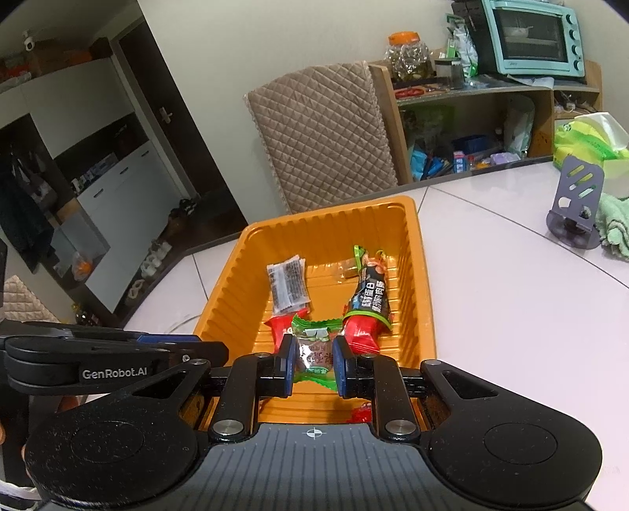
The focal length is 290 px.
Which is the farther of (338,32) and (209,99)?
(209,99)

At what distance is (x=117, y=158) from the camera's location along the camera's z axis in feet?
6.951

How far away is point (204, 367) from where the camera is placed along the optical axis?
0.283ft

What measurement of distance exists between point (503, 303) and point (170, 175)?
3.163 meters

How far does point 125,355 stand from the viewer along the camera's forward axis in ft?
0.359

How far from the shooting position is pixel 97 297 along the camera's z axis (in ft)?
5.460

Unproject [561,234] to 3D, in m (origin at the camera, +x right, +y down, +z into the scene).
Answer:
(0.309, -0.047, 0.269)

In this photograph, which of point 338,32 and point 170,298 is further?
point 338,32

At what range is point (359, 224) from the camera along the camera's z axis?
0.336 meters

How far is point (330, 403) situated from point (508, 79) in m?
1.060

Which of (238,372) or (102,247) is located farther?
(102,247)

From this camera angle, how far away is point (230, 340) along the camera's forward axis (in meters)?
0.291

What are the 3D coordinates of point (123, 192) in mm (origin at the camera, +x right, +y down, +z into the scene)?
(-1607, -667, 2038)

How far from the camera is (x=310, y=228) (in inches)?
13.93

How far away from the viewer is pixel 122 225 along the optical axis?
6.554 feet

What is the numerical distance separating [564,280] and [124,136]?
3.141 metres

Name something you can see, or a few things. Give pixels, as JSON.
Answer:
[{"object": "green-edged clear candy", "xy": [314, 349]}]

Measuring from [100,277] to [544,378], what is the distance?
7.652ft
